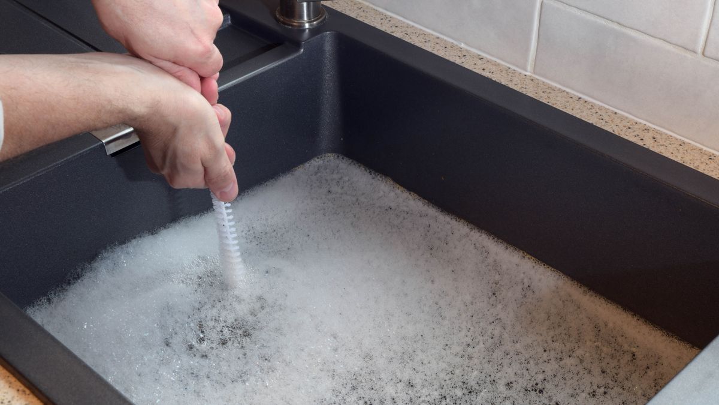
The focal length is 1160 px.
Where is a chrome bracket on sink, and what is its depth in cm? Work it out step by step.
Position in the image: (116, 138)
Edges: (90, 132), (138, 138)
Size in the image = sqrt((138 - 90)^2 + (138 - 132)^2) = 48 px
Physical size ≈ 3.9 cm
Depth = focal length * physical size / size in the image = 1160 * 3.9 / 48 = 94.2 cm
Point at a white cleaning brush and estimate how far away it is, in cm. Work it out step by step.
Position in the image: (227, 243)
Edges: (213, 194), (236, 286)
Size in the image = sqrt((236 - 213)^2 + (286 - 194)^2) = 95 px
Physical size ≈ 8.1 cm
Depth = focal length * physical size / size in the image = 1160 * 8.1 / 95 = 98.9 cm
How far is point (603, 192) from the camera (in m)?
0.939
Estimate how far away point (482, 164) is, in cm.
101.6
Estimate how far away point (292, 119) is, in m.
1.100
